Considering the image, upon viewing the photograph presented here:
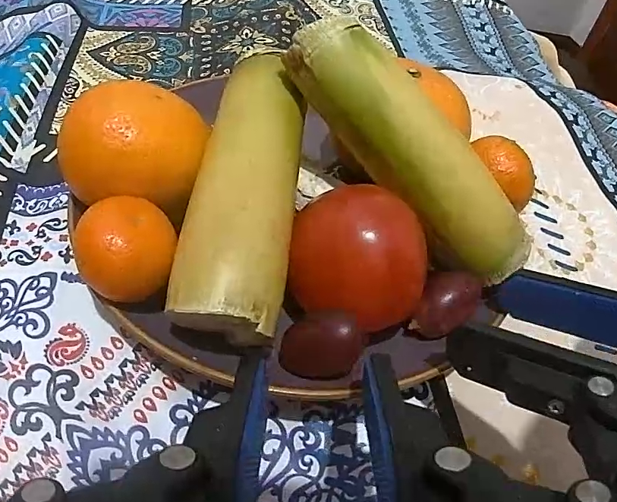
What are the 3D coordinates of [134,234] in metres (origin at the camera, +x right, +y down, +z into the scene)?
(-0.051, -0.005, 0.132)

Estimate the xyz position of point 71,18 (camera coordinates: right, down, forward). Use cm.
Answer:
(-15.8, -15.3, 25.3)

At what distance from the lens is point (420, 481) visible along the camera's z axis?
7.5 centimetres

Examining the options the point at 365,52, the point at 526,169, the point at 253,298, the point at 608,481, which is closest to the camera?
the point at 608,481

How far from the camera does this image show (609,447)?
0.256ft

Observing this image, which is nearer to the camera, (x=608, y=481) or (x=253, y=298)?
(x=608, y=481)

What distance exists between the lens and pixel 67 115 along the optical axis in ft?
0.485

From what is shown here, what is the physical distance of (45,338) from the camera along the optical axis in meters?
0.141

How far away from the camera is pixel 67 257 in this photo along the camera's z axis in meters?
0.162

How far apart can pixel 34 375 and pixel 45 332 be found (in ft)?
0.054

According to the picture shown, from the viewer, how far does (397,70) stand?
0.152 m

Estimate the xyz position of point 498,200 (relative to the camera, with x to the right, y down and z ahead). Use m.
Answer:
(0.068, -0.018, 0.157)

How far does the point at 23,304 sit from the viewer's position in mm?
145

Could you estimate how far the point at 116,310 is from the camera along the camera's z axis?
137mm

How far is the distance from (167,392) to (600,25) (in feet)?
7.528

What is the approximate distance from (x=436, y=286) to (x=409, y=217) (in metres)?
0.028

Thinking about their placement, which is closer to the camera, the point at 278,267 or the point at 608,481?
the point at 608,481

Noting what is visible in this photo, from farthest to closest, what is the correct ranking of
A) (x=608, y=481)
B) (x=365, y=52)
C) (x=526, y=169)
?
1. (x=526, y=169)
2. (x=365, y=52)
3. (x=608, y=481)

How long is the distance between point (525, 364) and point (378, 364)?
0.040m

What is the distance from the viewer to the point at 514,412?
0.531ft

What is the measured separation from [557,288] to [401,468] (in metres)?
0.092

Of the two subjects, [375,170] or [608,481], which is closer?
[608,481]

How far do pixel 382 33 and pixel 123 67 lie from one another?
0.643 feet
